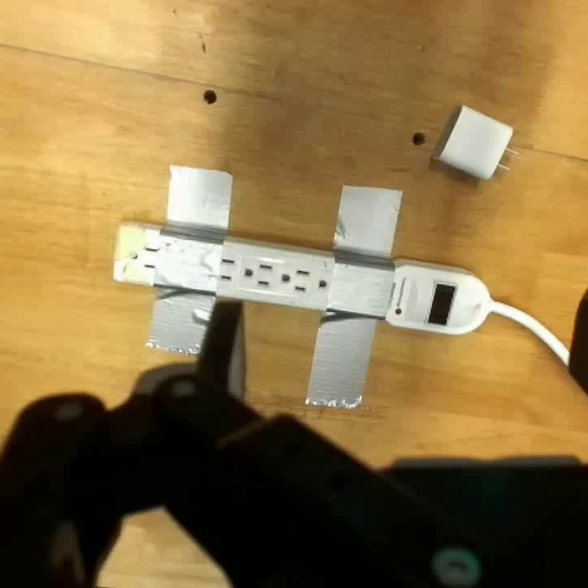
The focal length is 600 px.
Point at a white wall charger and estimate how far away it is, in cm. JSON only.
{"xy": [474, 144], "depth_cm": 43.6}
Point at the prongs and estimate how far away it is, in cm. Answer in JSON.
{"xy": [509, 150], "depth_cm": 45.8}
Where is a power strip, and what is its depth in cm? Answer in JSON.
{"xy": [280, 275], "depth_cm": 45.3}
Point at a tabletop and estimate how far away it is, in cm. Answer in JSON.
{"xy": [10, 188], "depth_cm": 45.7}
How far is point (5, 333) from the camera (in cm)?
48.7
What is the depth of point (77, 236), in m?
0.468
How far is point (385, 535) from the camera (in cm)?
7.0
